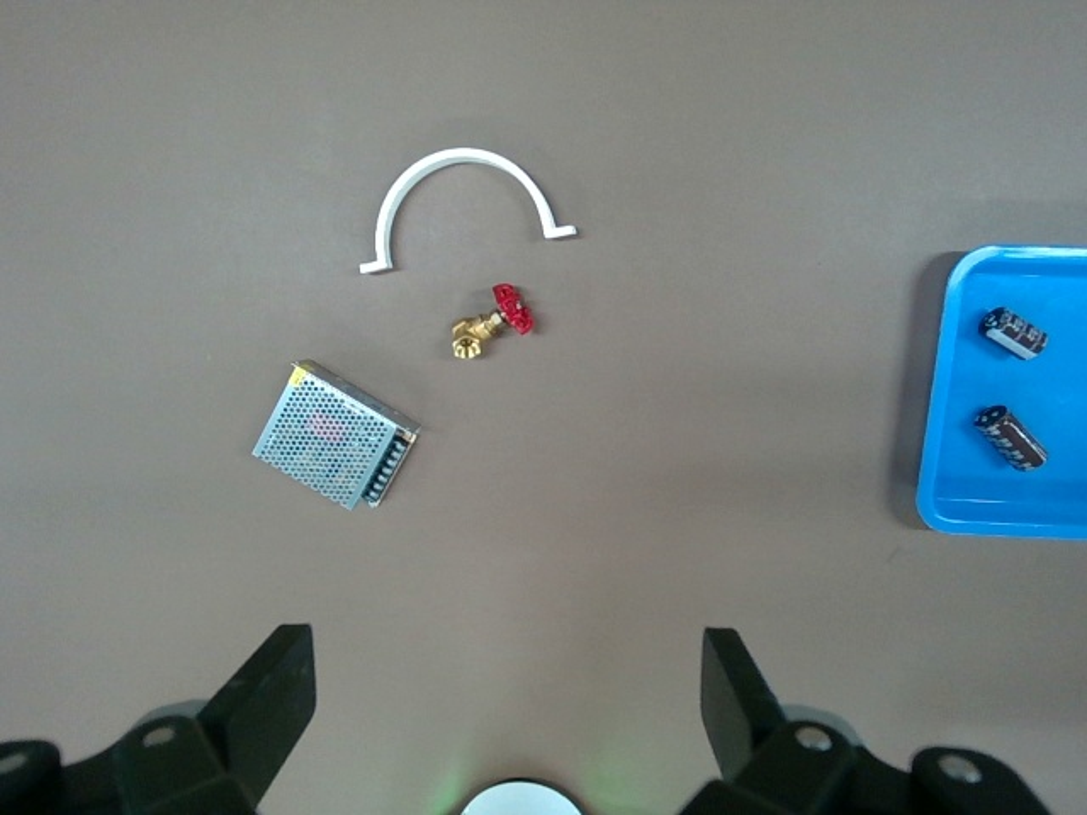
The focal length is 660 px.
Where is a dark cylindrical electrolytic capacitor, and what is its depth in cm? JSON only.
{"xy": [997, 423], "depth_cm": 59.7}
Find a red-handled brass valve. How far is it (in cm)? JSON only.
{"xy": [473, 331], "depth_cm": 59.8}
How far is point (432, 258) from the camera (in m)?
0.620
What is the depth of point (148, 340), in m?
0.646
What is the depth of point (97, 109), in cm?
60.6
